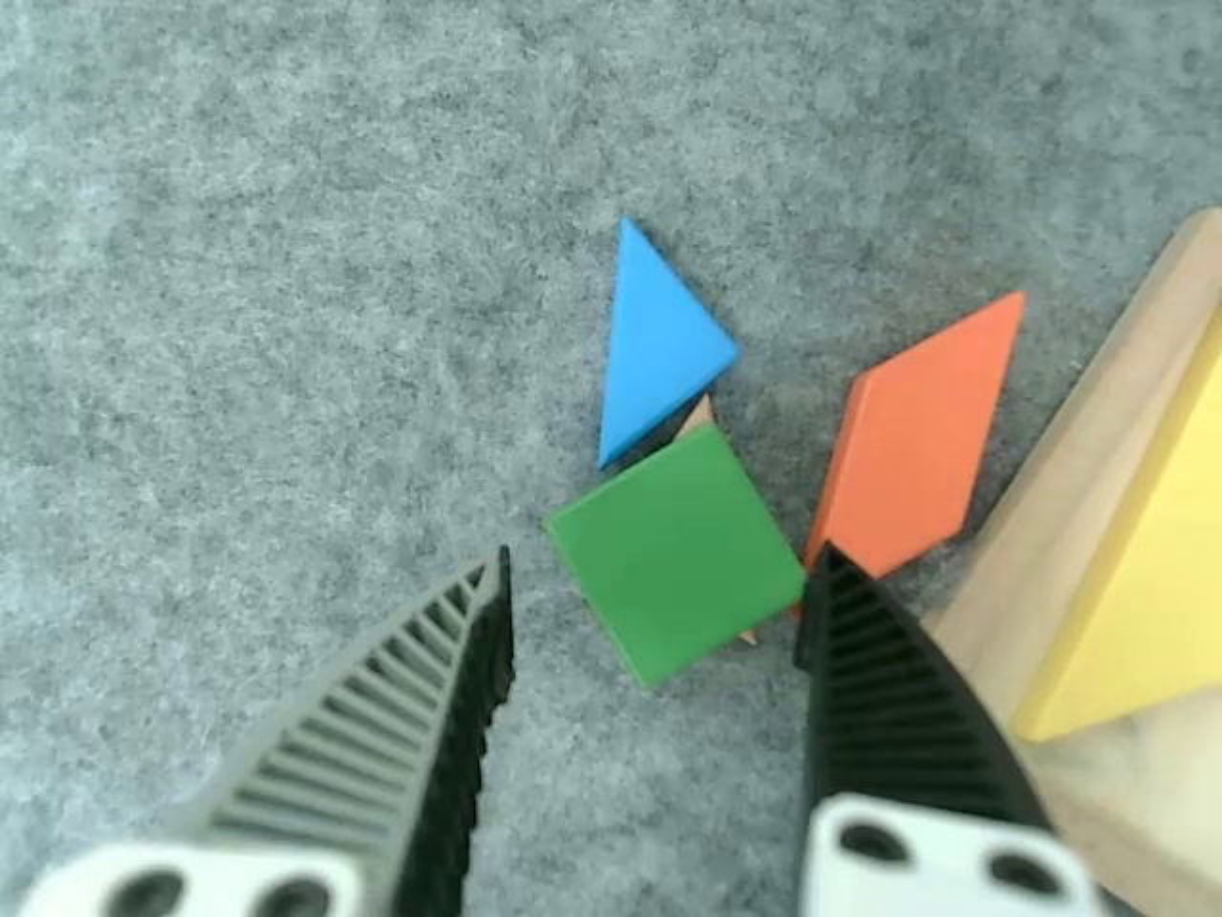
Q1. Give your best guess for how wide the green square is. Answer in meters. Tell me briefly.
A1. Probably around 0.032 meters.

